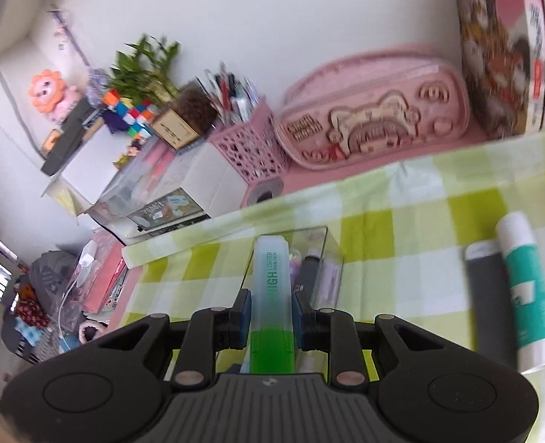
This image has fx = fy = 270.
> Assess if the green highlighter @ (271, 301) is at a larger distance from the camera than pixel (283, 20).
Nope
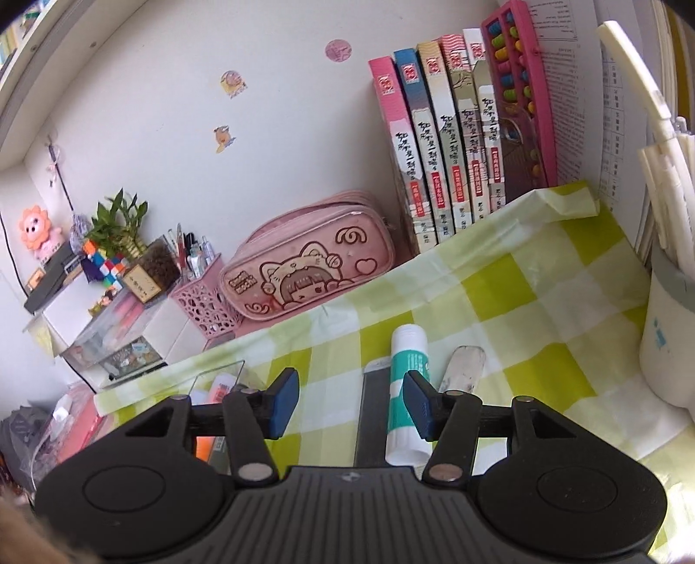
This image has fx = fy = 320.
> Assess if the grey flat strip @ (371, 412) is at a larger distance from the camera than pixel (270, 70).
Nope
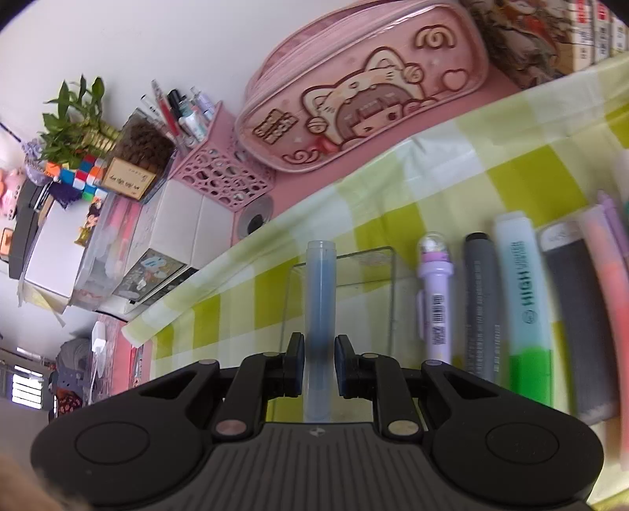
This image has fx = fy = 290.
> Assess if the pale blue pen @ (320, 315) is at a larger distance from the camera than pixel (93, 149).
Nope
